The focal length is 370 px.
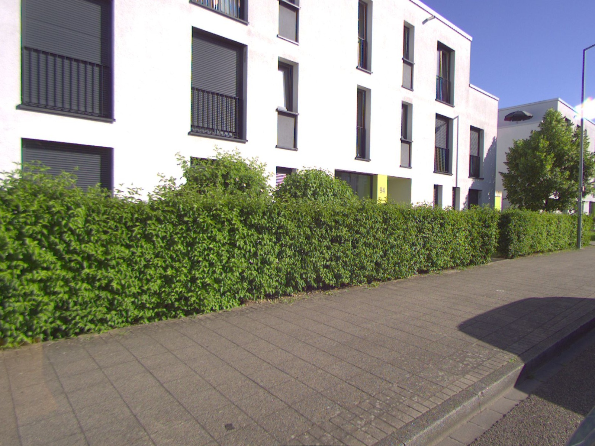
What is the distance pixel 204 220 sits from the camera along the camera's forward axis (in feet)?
15.9

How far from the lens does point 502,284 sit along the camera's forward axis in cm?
704

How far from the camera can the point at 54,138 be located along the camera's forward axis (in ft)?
22.6

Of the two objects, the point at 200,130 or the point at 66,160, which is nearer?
the point at 66,160

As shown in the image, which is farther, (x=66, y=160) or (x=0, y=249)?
(x=66, y=160)

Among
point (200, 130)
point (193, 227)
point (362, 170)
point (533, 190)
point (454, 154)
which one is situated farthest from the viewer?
point (533, 190)

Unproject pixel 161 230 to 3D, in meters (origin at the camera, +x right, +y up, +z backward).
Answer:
(-1.62, -0.09, -4.49)

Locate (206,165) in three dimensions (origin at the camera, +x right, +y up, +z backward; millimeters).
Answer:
(-1552, 937, -6374)

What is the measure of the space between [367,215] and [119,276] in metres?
4.18

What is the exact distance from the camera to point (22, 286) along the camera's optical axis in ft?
12.1

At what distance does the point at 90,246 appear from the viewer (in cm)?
398

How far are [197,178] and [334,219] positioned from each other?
239 cm

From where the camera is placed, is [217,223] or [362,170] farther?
[362,170]

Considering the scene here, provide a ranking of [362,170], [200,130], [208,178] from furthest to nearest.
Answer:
[362,170]
[200,130]
[208,178]

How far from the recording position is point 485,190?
57.8 ft

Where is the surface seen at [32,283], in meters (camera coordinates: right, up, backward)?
(-2.61, -0.57, -3.77)

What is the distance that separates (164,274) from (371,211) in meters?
3.77

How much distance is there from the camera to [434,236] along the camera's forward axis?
816 cm

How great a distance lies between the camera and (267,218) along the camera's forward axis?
5428mm

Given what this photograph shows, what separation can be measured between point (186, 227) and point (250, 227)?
918mm

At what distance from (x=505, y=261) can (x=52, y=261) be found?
1060cm

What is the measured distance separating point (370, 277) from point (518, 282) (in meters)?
2.92

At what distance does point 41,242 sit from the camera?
3912 millimetres
